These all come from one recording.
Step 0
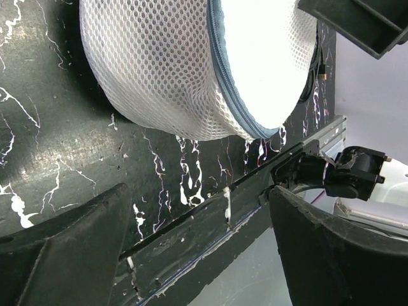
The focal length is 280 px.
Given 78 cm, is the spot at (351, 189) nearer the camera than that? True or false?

true

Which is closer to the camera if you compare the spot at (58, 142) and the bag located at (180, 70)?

the bag located at (180, 70)

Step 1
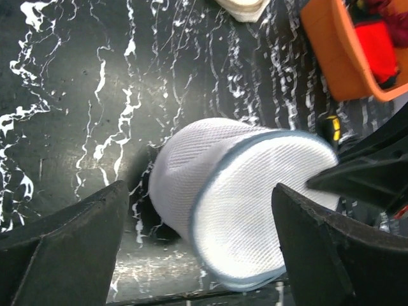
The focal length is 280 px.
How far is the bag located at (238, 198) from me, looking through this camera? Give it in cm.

around 24.2 cm

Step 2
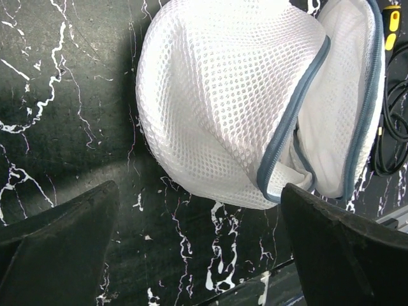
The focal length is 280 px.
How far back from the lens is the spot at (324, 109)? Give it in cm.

around 18.1 cm

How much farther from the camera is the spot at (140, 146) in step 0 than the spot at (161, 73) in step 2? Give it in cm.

10.8 cm

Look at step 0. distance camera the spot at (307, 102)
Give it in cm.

around 56.5 cm

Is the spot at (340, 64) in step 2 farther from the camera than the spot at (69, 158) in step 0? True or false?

false

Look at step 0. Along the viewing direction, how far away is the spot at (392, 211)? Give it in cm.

around 70.6 cm

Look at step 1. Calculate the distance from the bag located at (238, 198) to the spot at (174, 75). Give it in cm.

around 25.7 cm

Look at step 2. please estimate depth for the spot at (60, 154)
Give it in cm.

around 19.0 cm

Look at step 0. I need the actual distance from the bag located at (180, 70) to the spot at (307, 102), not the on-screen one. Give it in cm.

around 45.5 cm

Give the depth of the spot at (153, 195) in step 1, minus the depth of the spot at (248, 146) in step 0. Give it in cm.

-13.5 cm

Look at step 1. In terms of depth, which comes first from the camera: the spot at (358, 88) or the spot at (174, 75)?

the spot at (174, 75)

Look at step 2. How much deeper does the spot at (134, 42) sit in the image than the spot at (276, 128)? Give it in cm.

around 5.6 cm

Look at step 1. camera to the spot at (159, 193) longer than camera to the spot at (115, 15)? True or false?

false

